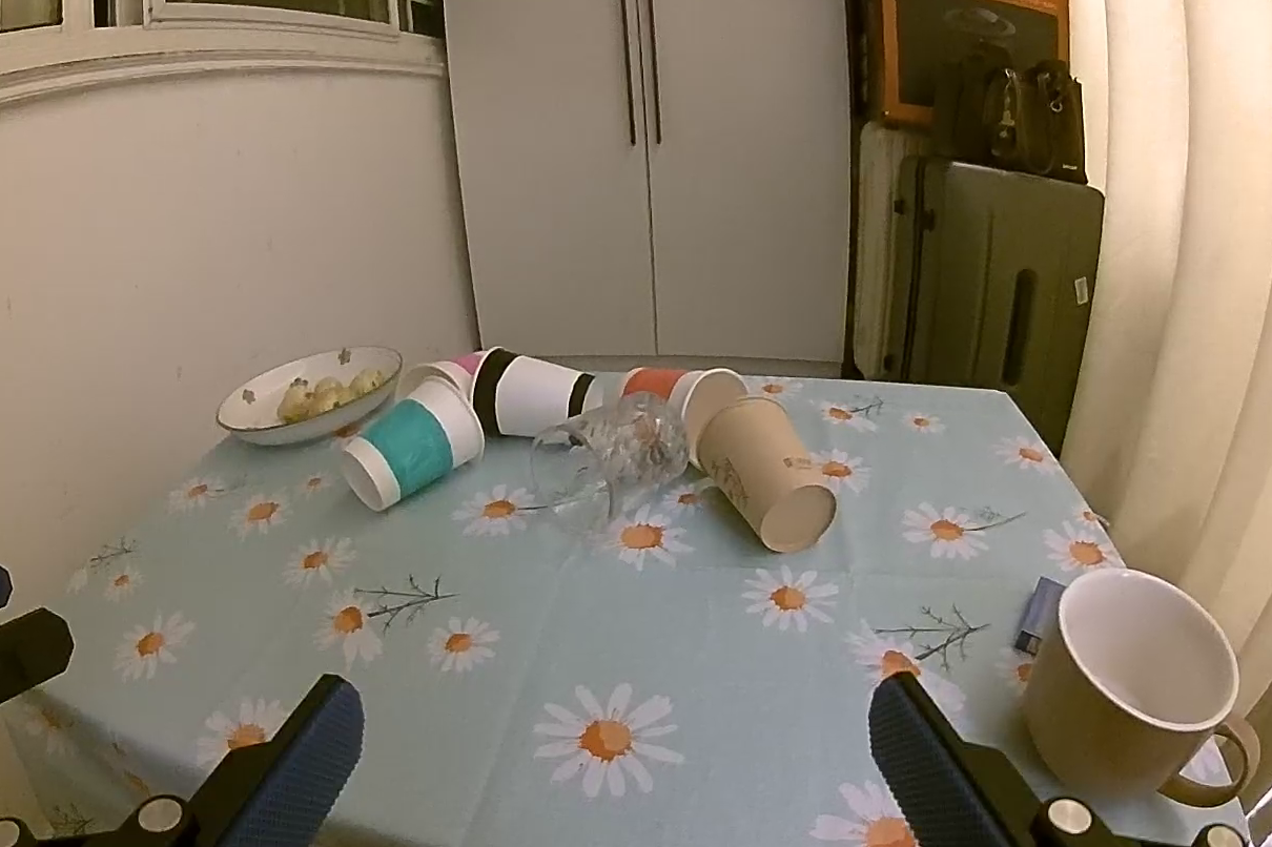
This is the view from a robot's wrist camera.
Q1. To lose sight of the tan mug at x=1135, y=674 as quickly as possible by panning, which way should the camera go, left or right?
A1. left

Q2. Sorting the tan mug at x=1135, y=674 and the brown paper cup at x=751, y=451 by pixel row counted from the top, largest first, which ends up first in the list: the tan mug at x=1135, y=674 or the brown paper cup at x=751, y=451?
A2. the tan mug

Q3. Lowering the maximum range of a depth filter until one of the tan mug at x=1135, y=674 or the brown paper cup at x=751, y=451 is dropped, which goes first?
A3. the brown paper cup

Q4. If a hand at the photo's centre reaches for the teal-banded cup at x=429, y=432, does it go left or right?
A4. left

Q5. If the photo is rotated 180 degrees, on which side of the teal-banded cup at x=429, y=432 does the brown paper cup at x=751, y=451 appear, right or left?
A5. left

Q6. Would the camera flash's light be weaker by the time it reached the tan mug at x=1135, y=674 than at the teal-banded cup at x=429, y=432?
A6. no

